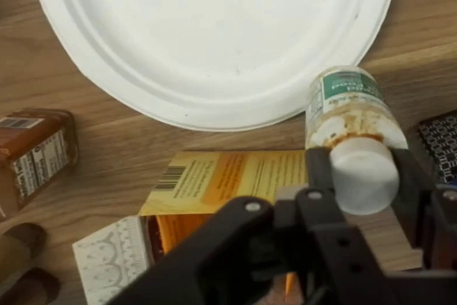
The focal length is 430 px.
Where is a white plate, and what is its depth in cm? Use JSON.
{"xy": [209, 2], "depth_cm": 27.5}
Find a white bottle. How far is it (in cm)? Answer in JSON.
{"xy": [351, 123], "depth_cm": 17.0}
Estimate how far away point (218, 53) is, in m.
0.286
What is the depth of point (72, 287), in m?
0.373
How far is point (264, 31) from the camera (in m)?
0.278
